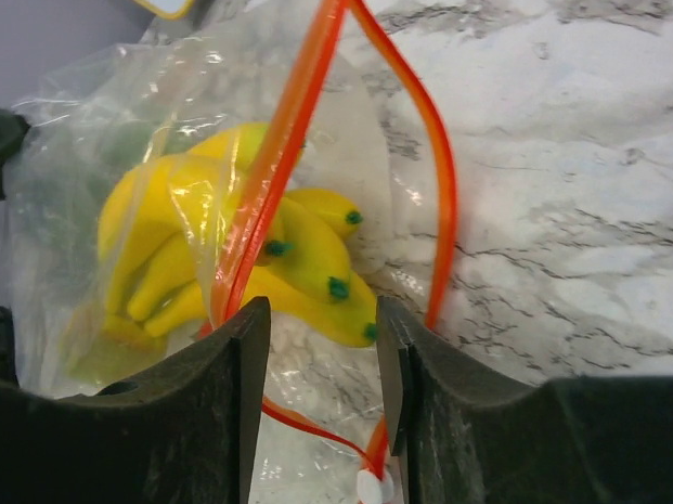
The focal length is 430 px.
measured depth of the spot at <358, 271>:
9 inches
distance from camera to the white slider seen at <373, 489>:
8 inches
camera proximity the spot at <596, 186> vs the spot at <234, 354>:
The spot at <234, 354>
camera-to-spot at <132, 11> distance:
24 inches
the spot at <619, 242> depth:
7 inches
